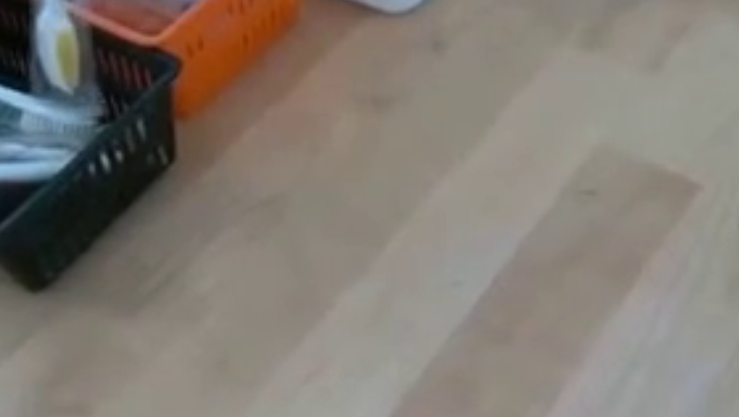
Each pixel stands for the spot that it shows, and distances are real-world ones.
**Question:** How far off is pixel [315, 249] from pixel [323, 46]? A rough figure will do.
**Answer:** ~13 centimeters.

**Question:** I want the one farther from the camera, pixel [468, 328] or pixel [323, 19].
**Answer:** Pixel [323, 19].

**Question:** does pixel [315, 249] sit further than 14 centimeters away from the lens
Reply YES or NO.
**Answer:** YES.

**Question:** Going by depth from the camera, is pixel [613, 175] the nearer one relative to pixel [323, 46]? Reply YES or NO.
**Answer:** YES.

**Question:** Quick one: depth of pixel [172, 275]? A rough figure will do.
**Answer:** ~36 centimeters.

**Question:** From the camera, how far is pixel [133, 233]? A rough figure will do.
**Answer:** ~37 centimeters.

